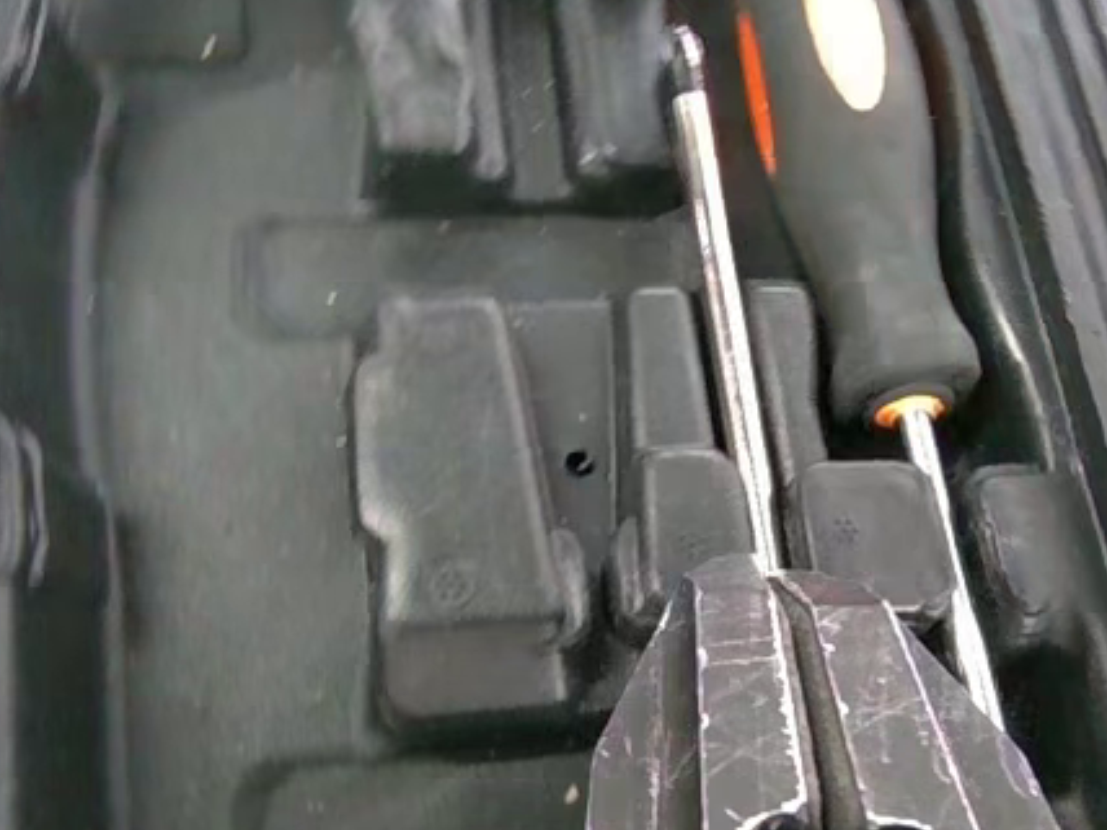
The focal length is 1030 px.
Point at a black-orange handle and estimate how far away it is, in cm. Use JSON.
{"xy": [849, 187], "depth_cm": 13.4}
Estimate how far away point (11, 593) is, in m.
0.101
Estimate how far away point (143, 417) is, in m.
0.127
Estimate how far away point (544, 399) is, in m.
0.127
